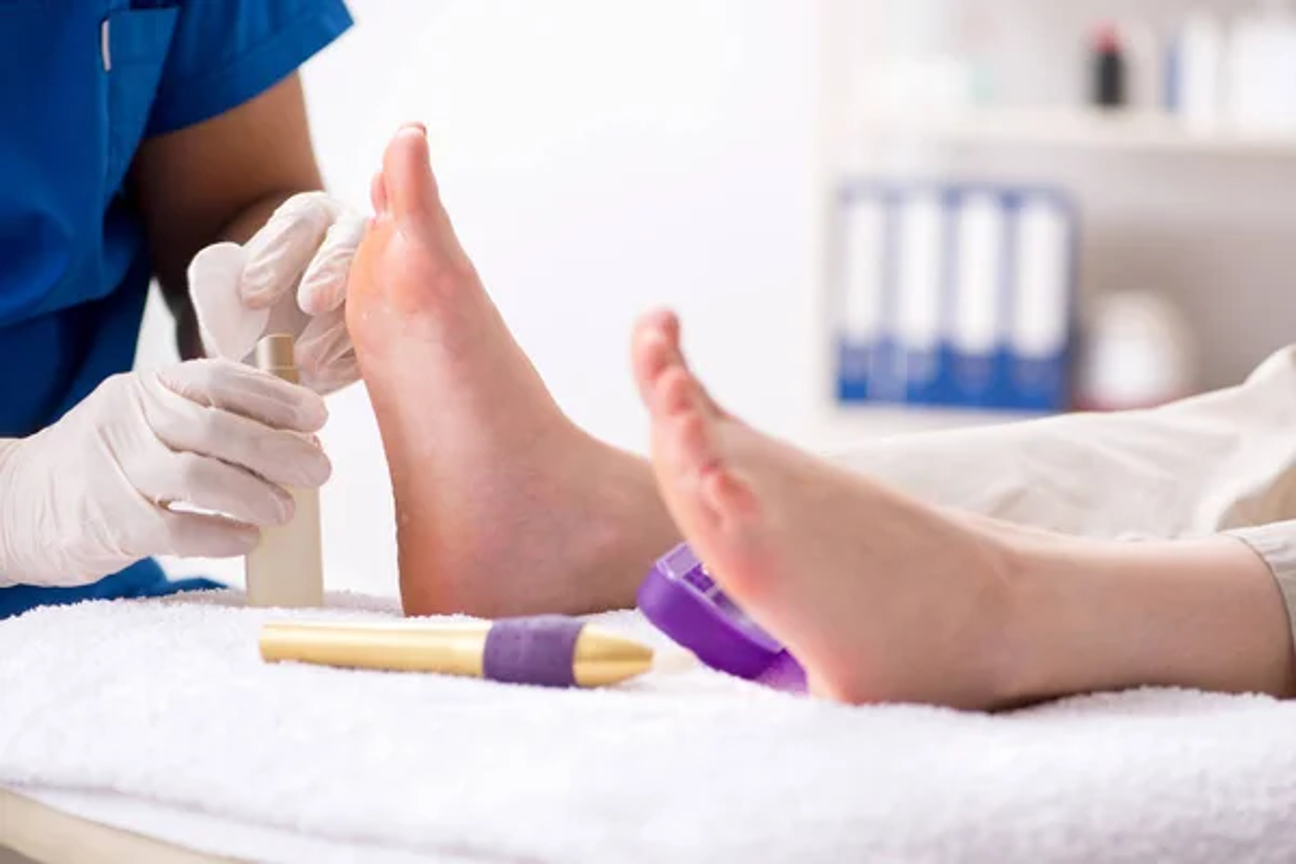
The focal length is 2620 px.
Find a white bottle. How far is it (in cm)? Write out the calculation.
Location: (297, 538)
Edge pixels: (281, 335), (290, 608)
Span in pixels = sqrt((290 - 281)**2 + (608 - 335)**2) = 273 px
True span ~ 13.7 cm
Distance = focal length * true span / span in pixels = 2620 * 13.7 / 273 = 131.5 cm
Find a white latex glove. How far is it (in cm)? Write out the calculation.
Location: (284, 288)
Edge pixels: (247, 359), (327, 195)
Span in pixels = sqrt((327 - 247)**2 + (359 - 195)**2) = 182 px
True span ~ 9.8 cm
Distance = focal length * true span / span in pixels = 2620 * 9.8 / 182 = 141.1 cm
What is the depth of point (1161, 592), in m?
1.156
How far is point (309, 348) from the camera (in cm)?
145.0
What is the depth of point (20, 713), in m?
1.139
